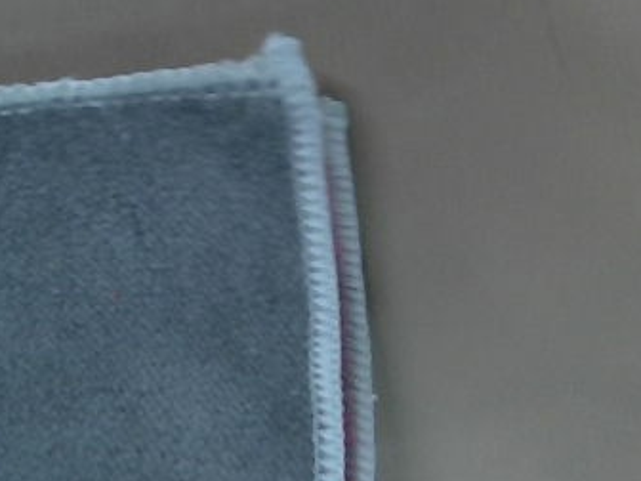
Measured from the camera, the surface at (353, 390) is 7.2 inches away.
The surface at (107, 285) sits 6.9 inches from the camera.
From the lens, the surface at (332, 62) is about 6.8 inches away.
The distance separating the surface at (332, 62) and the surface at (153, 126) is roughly 1.5 inches.
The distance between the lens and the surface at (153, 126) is 6.8 inches.
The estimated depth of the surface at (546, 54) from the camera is 6.7 inches.
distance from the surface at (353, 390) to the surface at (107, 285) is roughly 2.2 inches
